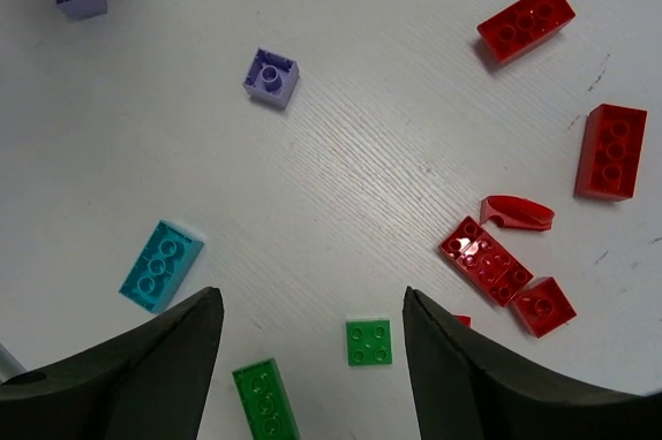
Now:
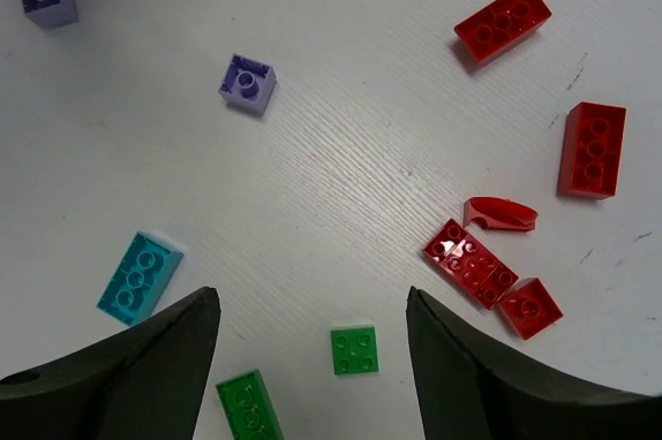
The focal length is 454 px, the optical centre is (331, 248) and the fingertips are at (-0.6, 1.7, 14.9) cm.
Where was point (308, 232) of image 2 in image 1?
[326, 225]
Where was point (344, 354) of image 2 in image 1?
[358, 345]
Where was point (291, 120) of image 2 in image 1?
[312, 115]
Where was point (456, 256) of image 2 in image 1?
[471, 253]
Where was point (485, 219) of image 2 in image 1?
[501, 218]
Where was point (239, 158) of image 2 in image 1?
[260, 151]
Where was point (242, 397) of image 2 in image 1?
[258, 385]
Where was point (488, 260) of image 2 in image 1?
[503, 258]
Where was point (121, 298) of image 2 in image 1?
[143, 285]
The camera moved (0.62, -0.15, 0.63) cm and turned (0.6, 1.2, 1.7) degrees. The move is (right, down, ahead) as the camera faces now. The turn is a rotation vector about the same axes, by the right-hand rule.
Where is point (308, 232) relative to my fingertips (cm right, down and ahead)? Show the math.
Same point in image 1: (326, 225)
Lens distortion: small
Corrected for the turn = (326, 225) rotated by (-0.6, -1.2, -1.7) degrees = (316, 230)
Disparity in x = 316 - 308 = 8 px, too small to triangulate
Depth by eye ~ 34.4 cm
Right of the camera = (x - centre x) * depth / focal length = (308 - 331) * 34.4 / 454 = -1.7 cm
Down from the camera = (y - centre y) * depth / focal length = (232 - 248) * 34.4 / 454 = -1.2 cm
Offset = (right, down, depth) - fingertips = (-1.7, -1.2, 34.4) - (-0.6, 1.7, 14.9) = (-1.1, -2.9, 19.5) cm
Between the fingers? no
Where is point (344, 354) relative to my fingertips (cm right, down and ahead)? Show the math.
Same point in image 1: (358, 345)
Lens distortion: small
Corrected for the turn = (358, 345) rotated by (-0.6, -1.2, -1.7) degrees = (351, 349)
Disparity in x = 351 - 344 = 7 px, too small to triangulate
Depth by eye ~ 31.8 cm
Right of the camera = (x - centre x) * depth / focal length = (344 - 331) * 31.8 / 454 = 0.9 cm
Down from the camera = (y - centre y) * depth / focal length = (354 - 248) * 31.8 / 454 = 7.4 cm
Offset = (right, down, depth) - fingertips = (0.9, 7.4, 31.8) - (-0.6, 1.7, 14.9) = (1.5, 5.7, 16.9) cm
Between the fingers? no
